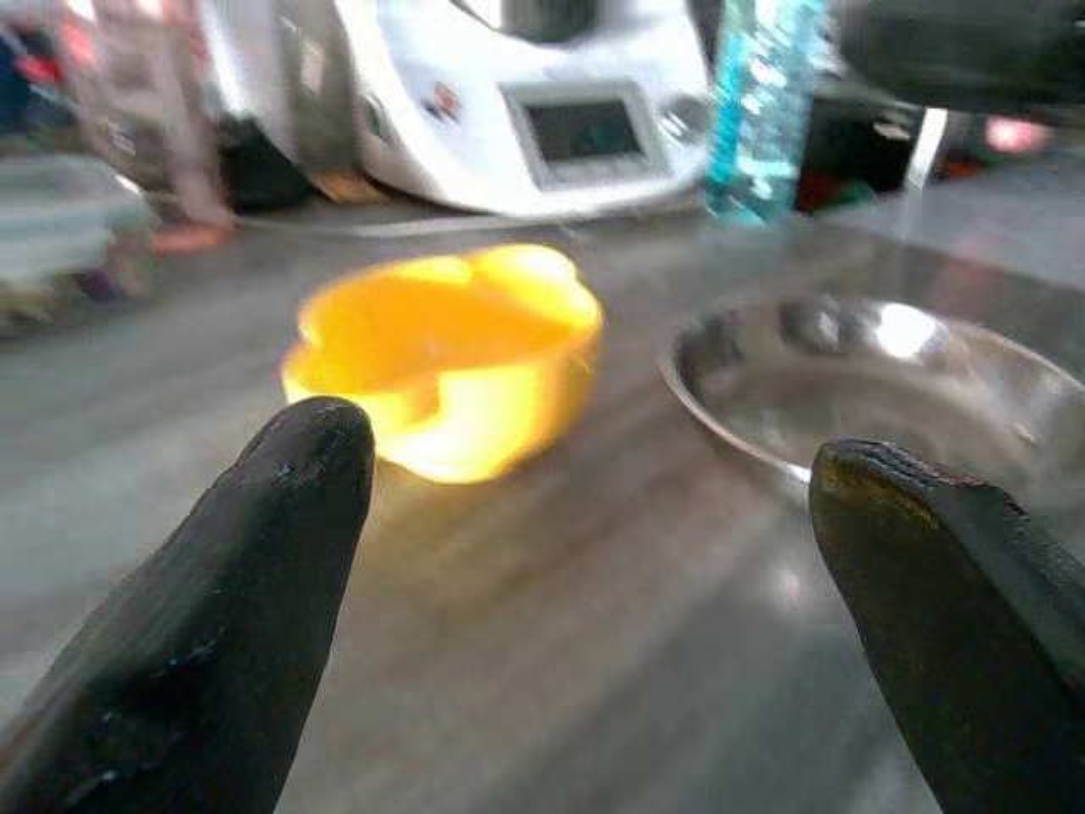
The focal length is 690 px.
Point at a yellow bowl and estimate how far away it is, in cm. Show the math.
Position in the image: (465, 394)
Edges: (287, 394), (597, 347)
Apparent size = √((597 − 287)² + (394 − 347)²) = 314 px
True size ≈ 10.3 cm
Depth = focal length × true size / apparent size = 690 × 10.3 / 314 = 22.6 cm
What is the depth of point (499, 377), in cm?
20.8
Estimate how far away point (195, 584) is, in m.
0.060
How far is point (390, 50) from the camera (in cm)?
46.9
